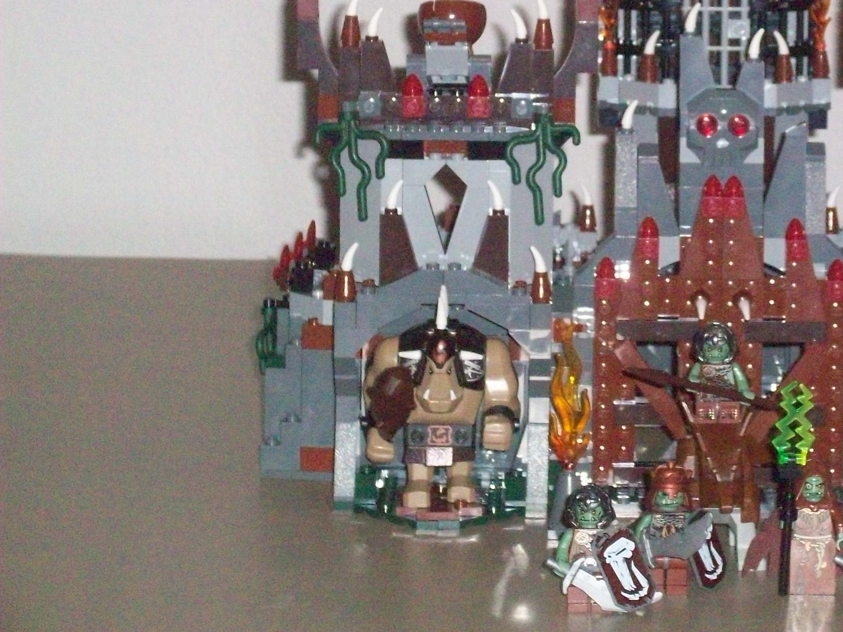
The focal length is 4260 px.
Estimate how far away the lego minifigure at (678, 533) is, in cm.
148.3
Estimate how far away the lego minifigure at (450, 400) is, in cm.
158.5
